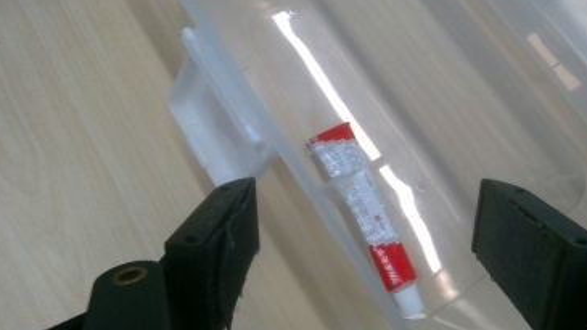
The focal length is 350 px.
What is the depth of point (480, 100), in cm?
26.0
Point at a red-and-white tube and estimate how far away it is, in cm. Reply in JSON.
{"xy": [335, 148], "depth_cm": 23.2}
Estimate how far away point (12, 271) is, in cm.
21.8
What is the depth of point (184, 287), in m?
0.068
